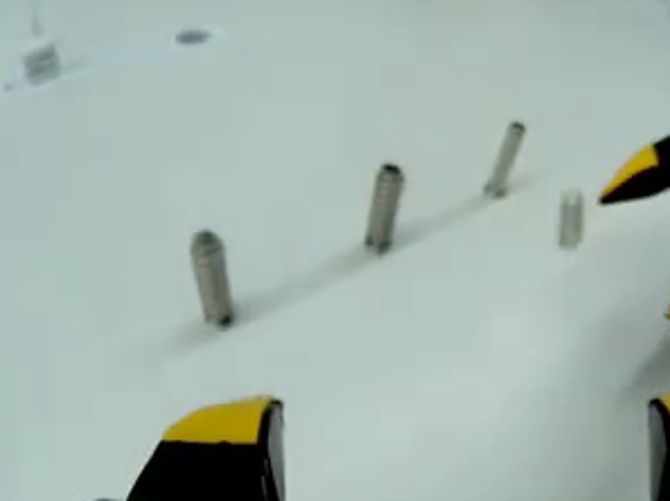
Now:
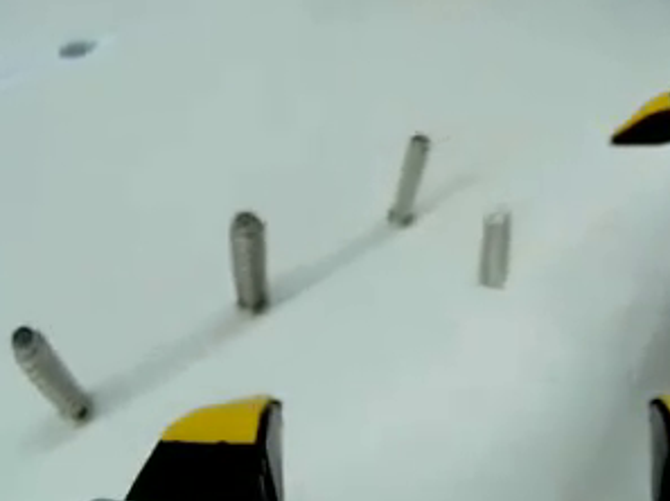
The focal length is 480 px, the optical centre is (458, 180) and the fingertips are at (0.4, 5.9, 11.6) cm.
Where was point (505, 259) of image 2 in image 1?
[579, 231]
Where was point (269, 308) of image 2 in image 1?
[390, 248]
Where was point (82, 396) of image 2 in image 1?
[228, 304]
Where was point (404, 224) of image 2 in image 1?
[498, 196]
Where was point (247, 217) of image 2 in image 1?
[389, 168]
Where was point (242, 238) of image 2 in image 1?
[385, 182]
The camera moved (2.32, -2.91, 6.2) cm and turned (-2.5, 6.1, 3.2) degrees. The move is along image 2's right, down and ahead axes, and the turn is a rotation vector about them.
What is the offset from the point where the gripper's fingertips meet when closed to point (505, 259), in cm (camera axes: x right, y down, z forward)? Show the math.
In image 1: (579, 231)
Lens distortion: small
With the camera's turn undone = (579, 231) rotated by (2.5, -6.1, -3.2) degrees = (528, 204)
Parallax in y = 204 - 259 = -55 px
Pixels from centre = 204 - 180 = 24 px
Depth = (focal length * move down - pixels from centre * move ahead) / parallax = (480 * (-2.91) - 24 * 6.2) / (-55) = (-1396.8 - 148.8) / (-55) = -1545.6 / (-55) = 28.1 cm
Right of the camera = (x - centre x) * depth / focal length = (505 - 458) * 28.1 / 480 = 2.8 cm
Down from the camera = (y - centre y) * depth / focal length = (259 - 180) * 28.1 / 480 = 4.6 cm
Offset = (right, down, depth) - fingertips = (2.8, 4.6, 28.1) - (0.4, 5.9, 11.6) = (2.4, -1.3, 16.5) cm
Between the fingers? no
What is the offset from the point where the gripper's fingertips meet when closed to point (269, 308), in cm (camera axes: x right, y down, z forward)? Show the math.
In image 1: (390, 248)
Lens distortion: too large to triangulate
Depth by eye ≈ 21.6 cm
Right of the camera ≈ -9.3 cm
Down from the camera ≈ 6.3 cm
Offset = (right, down, depth) - fingertips = (-9.3, 6.3, 21.6) - (0.4, 5.9, 11.6) = (-9.7, 0.4, 10.0) cm
Between the fingers? no
